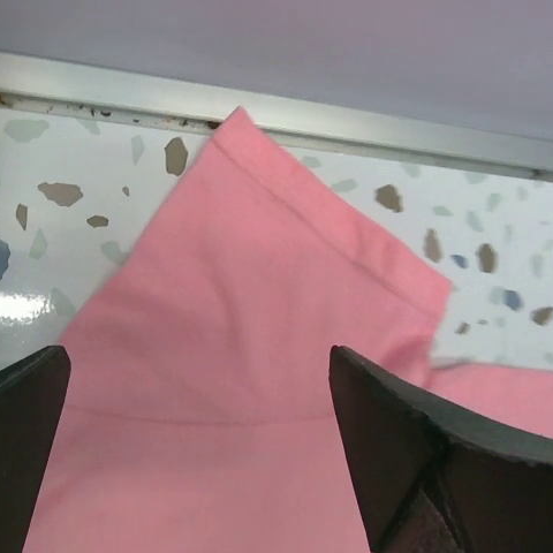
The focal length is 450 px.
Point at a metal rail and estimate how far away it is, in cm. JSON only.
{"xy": [76, 86], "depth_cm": 22.6}
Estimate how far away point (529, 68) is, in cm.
20.6
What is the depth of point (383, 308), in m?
0.261
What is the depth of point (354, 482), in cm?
12.1
